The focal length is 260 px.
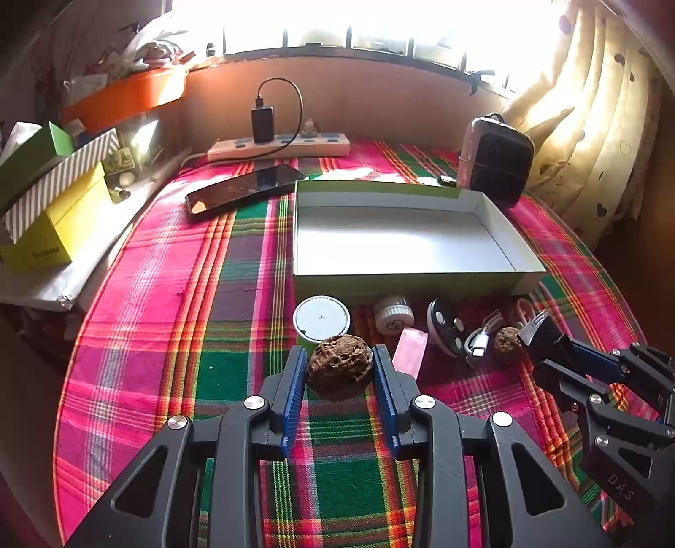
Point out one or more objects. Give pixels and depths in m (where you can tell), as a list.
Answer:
- phone [244,187]: 0.301 m
- black key fob [446,329]: 0.165 m
- brown wrinkled walnut [339,371]: 0.101 m
- white-lidded green jar [321,318]: 0.154 m
- white cable [481,342]
- small black heater [496,162]: 0.290 m

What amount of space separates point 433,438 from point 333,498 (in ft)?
0.311

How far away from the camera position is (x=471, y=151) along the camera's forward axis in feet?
0.972

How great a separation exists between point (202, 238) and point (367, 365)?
8.90 inches

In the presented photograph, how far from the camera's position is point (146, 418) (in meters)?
0.124

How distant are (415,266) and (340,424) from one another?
6.11 inches

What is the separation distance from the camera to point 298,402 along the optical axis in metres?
0.088

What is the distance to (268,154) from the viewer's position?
1.301 ft

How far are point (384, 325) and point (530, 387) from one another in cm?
13.7

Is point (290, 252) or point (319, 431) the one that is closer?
point (319, 431)

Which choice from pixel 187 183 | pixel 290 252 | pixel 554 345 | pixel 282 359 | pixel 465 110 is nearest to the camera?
pixel 554 345

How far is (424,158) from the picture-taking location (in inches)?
18.26

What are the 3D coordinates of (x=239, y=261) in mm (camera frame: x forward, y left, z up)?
(226, 89, 23)

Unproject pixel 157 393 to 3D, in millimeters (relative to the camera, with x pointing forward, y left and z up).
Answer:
(137, 125, -74)

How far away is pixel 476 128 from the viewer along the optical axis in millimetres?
274

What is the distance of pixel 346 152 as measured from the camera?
41.6cm

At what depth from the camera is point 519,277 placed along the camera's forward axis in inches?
7.68

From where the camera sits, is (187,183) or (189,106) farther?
(189,106)
